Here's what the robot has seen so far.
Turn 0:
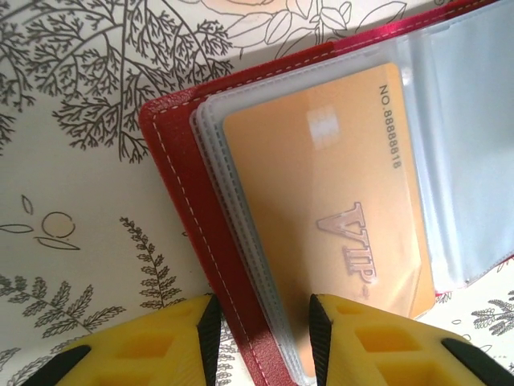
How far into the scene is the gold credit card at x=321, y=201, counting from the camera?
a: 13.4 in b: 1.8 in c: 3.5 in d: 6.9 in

c: 3.5 in

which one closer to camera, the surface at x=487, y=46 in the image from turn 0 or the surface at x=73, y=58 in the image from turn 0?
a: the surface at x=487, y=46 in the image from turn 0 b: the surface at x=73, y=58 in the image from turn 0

b: the surface at x=73, y=58 in the image from turn 0

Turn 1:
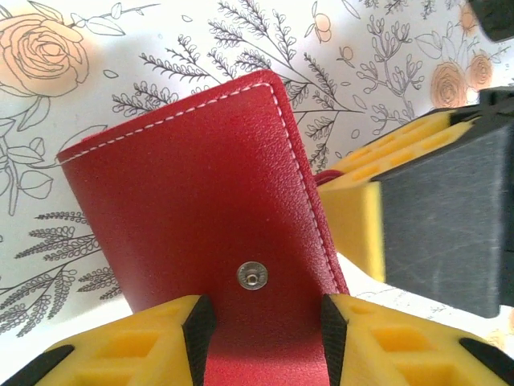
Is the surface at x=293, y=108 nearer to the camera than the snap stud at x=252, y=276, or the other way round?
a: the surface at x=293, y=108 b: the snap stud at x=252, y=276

b: the snap stud at x=252, y=276

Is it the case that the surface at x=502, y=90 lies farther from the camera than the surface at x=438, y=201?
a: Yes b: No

a: Yes

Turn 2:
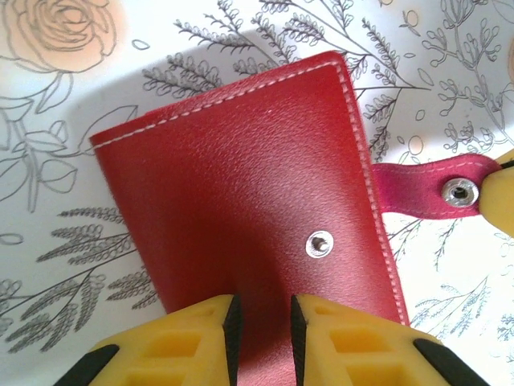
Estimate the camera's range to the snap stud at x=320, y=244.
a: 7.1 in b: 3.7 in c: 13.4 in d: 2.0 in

b: 3.7 in

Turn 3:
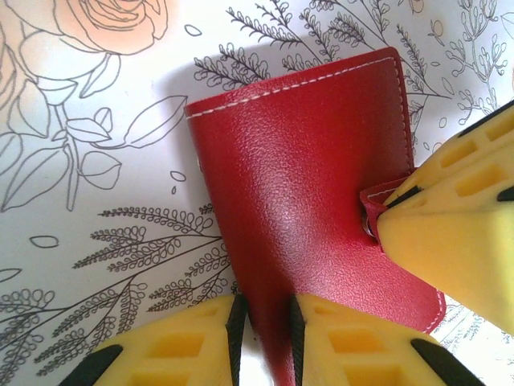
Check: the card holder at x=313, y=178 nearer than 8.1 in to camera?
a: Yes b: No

a: Yes

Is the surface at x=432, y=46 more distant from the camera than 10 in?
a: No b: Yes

a: No

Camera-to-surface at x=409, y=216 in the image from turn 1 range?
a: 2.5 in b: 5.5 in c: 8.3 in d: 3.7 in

d: 3.7 in

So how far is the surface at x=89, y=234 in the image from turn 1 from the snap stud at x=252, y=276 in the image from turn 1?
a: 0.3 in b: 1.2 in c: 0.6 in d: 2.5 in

d: 2.5 in

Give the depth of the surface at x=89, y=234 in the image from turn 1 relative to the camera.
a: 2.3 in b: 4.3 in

b: 4.3 in

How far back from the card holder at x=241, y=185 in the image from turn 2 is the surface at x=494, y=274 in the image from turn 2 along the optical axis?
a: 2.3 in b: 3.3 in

b: 3.3 in

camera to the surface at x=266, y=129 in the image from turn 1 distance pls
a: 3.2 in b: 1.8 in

a: 3.2 in

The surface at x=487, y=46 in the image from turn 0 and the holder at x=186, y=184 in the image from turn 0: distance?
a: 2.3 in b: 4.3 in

b: 4.3 in

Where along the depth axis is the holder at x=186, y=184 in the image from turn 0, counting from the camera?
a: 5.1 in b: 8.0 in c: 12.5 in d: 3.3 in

d: 3.3 in

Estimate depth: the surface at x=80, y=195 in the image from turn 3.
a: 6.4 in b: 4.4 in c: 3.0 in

c: 3.0 in

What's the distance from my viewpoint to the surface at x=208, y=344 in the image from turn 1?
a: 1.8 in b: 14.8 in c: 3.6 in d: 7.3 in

c: 3.6 in

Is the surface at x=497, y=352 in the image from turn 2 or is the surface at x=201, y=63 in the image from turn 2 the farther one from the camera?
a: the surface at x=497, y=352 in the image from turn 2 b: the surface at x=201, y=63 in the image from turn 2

a: the surface at x=497, y=352 in the image from turn 2

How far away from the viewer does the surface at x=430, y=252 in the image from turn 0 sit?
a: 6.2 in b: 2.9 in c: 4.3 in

c: 4.3 in

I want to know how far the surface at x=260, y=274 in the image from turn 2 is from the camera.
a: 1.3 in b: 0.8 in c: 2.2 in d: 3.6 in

d: 3.6 in

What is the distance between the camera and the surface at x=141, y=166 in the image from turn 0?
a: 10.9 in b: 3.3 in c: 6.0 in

b: 3.3 in

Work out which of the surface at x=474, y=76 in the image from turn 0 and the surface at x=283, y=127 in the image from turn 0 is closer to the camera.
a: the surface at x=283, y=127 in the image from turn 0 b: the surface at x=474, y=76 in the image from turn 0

a: the surface at x=283, y=127 in the image from turn 0

